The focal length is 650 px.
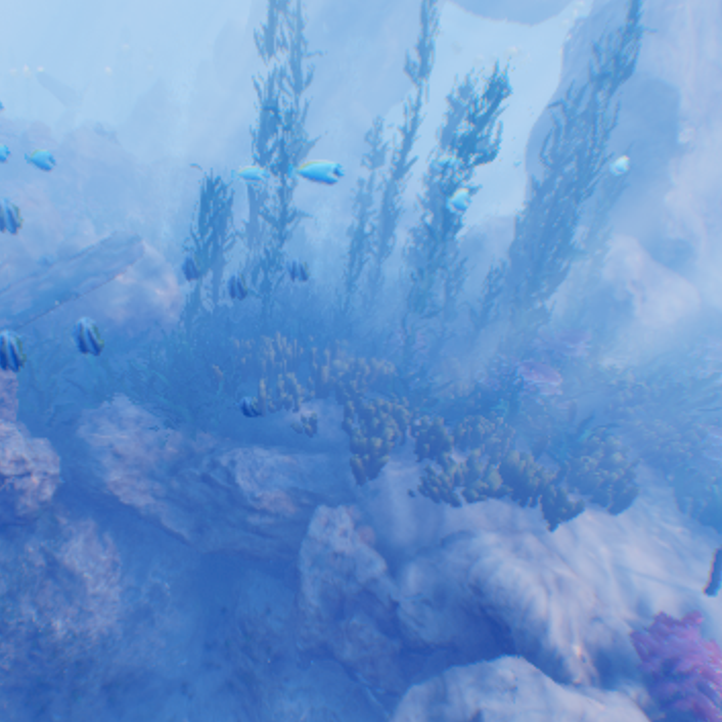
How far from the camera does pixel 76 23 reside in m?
64.6

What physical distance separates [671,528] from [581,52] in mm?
15915

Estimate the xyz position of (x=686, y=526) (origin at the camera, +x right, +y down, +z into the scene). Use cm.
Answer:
(583, 313, 1305)

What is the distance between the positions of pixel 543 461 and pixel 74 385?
30.3 feet

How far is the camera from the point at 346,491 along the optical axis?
11.3 m

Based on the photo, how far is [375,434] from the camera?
11750mm

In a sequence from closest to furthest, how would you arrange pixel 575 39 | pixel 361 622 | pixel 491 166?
pixel 361 622 < pixel 575 39 < pixel 491 166

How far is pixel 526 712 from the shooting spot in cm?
774

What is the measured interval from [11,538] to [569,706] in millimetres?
8529

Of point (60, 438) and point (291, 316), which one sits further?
point (291, 316)

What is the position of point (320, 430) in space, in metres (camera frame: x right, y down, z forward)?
(-0.84, 1.35, 12.36)

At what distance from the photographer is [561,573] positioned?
9.68m

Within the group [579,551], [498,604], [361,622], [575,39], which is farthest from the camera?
[575,39]

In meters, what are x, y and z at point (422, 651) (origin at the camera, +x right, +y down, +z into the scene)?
(0.88, 4.46, 9.95)

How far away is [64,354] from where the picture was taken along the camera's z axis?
503 inches

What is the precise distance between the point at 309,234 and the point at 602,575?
2178 centimetres

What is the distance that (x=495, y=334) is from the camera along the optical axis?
1727 cm

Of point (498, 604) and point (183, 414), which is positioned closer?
point (498, 604)

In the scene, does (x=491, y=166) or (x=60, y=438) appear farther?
(x=491, y=166)

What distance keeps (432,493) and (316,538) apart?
2.02 m

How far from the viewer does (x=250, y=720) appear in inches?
441

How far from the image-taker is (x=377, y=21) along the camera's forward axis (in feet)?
103

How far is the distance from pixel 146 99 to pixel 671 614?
35332 millimetres
